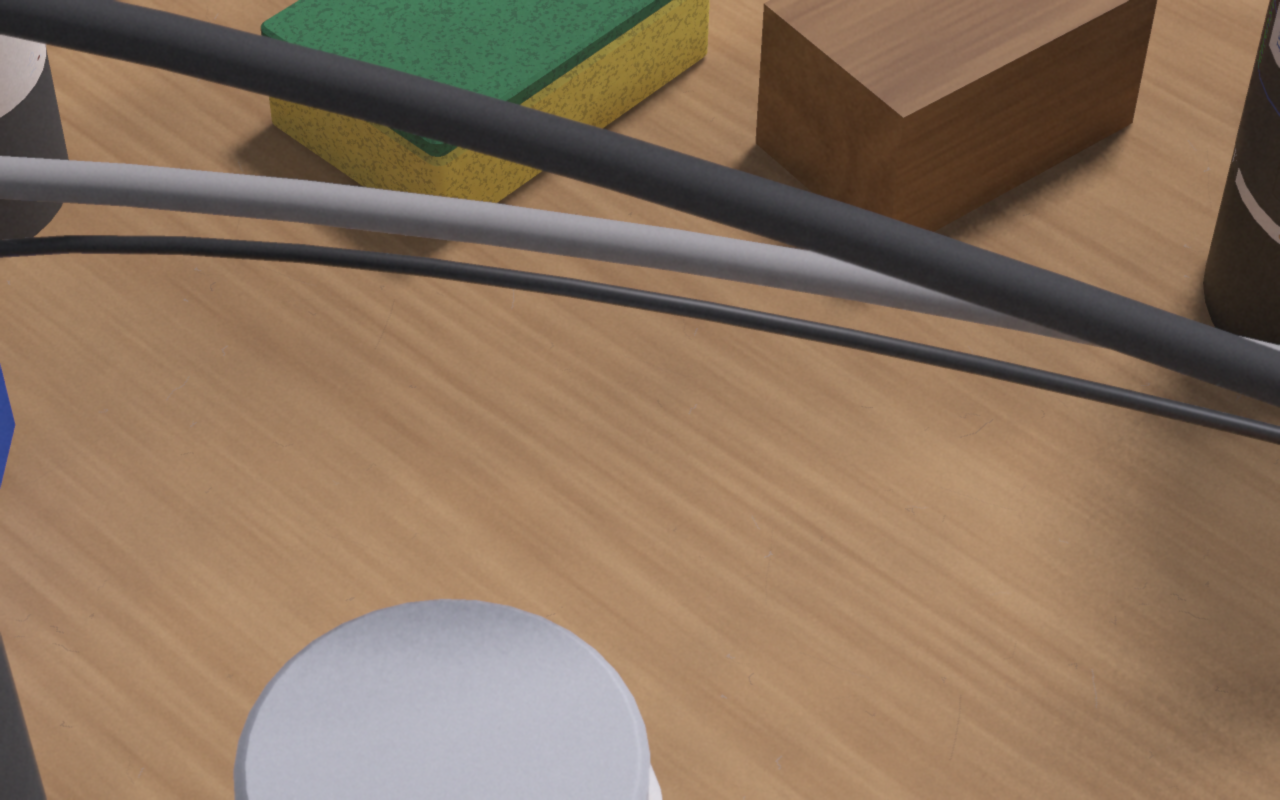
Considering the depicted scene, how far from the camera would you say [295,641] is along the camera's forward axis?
0.55 metres

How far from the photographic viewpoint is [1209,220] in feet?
2.12

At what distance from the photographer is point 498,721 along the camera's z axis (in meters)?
0.40

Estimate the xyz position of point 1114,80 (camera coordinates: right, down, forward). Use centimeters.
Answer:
(11.9, -8.0, 65.0)

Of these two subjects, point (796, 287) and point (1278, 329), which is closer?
point (796, 287)

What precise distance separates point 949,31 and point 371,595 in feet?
0.64

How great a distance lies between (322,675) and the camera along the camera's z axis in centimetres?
40.2

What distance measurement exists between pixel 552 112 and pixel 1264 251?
0.17 meters

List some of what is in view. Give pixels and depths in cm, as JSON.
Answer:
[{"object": "block", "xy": [942, 95], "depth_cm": 60.6}]

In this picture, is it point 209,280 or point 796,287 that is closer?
point 796,287

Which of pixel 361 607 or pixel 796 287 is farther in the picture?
pixel 361 607

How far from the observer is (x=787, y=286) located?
445 millimetres

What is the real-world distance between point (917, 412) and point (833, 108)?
0.08 metres

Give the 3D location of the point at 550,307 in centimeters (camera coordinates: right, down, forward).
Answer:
(-2.1, -2.2, 62.1)

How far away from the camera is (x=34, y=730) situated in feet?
1.76

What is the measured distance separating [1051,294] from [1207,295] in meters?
0.24

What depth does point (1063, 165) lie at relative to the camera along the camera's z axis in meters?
0.66

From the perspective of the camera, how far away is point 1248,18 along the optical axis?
0.70 m
